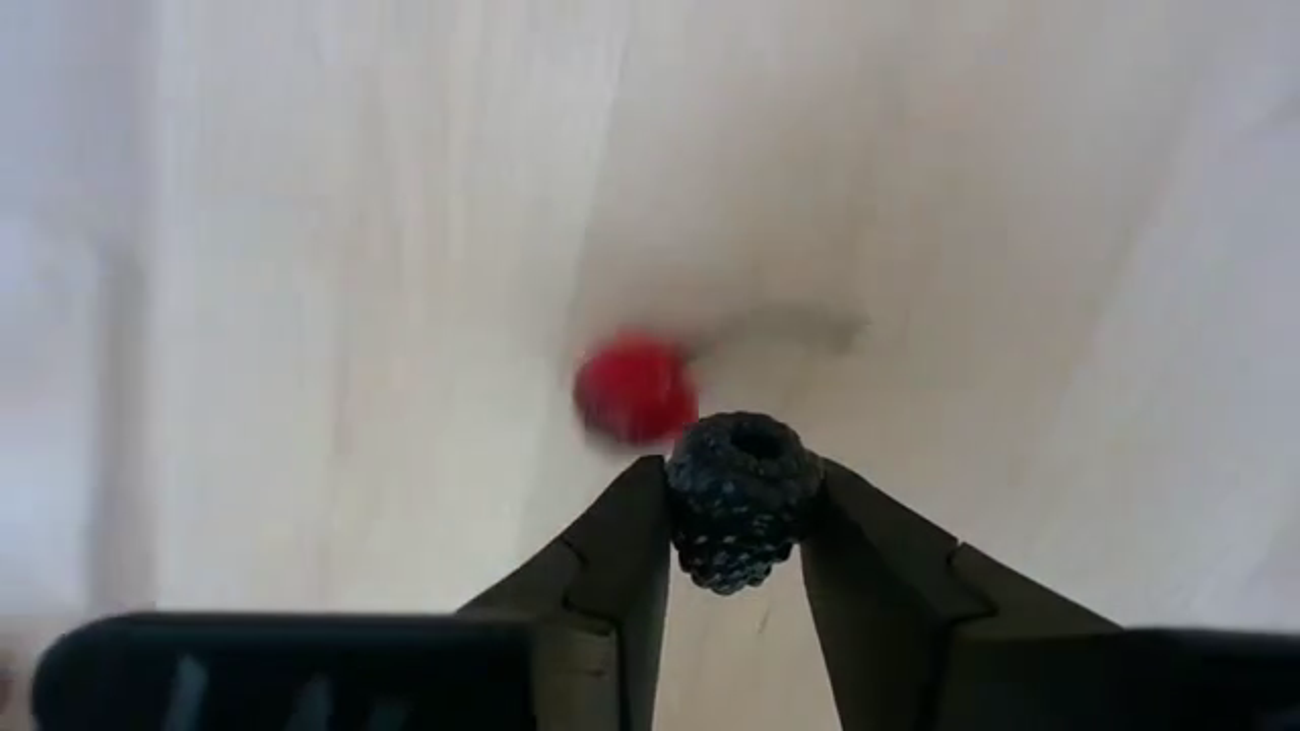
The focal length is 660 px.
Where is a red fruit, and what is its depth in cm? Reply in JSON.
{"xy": [634, 388], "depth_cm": 12.9}
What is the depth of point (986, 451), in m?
0.132
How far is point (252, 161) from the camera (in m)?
0.133
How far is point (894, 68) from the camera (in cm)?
11.4
